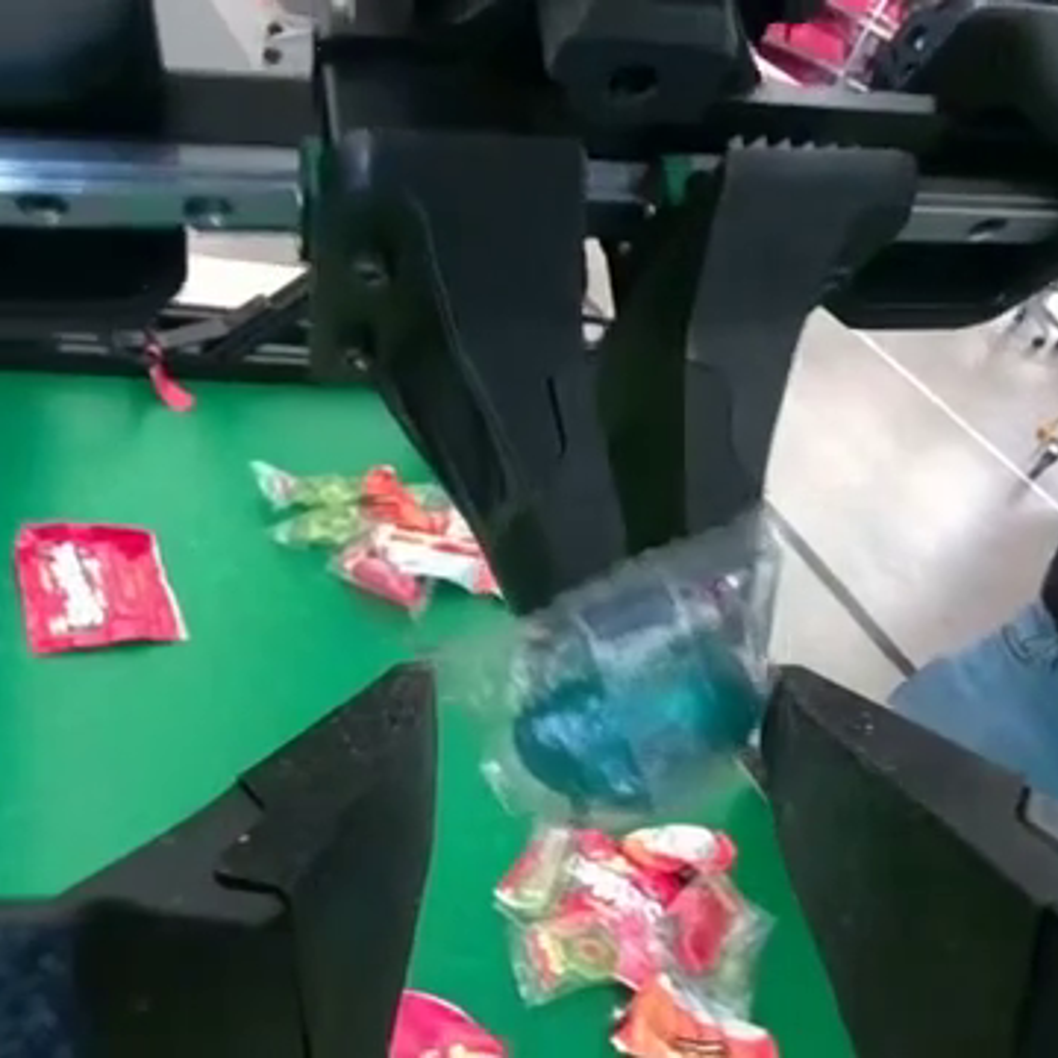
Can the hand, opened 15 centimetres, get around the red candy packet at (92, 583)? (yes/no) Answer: Yes.
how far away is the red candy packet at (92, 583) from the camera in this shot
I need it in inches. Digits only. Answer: 19
